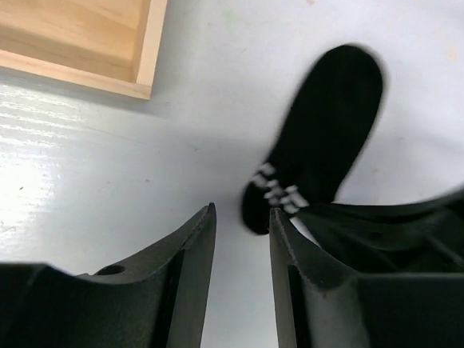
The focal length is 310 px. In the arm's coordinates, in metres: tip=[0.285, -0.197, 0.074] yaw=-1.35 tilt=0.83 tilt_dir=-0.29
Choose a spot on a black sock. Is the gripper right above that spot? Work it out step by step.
Black sock: pixel (331, 118)
Going straight down, the gripper lands at: (199, 186)
Error right in the image ≈ 0.097 m
Error up in the image ≈ 0.046 m
Image right, in the arm's axes = (cos(yaw), sin(yaw)) = (cos(-1.35), sin(-1.35)) = (0.219, -0.976)
Image up, in the arm's axes = (-sin(yaw), cos(yaw)) = (0.976, 0.219)
Move = error right * image right + error up * image up = 0.097 * (0.219, -0.976) + 0.046 * (0.976, 0.219) = (0.066, -0.085) m
Target = tip + move = (0.285, -0.197) + (0.066, -0.085) = (0.351, -0.282) m
Length of the move = sqrt(0.066^2 + (-0.085)^2) = 0.108 m
Lined up (within 0.02 m)? 0.108 >= 0.02, so no
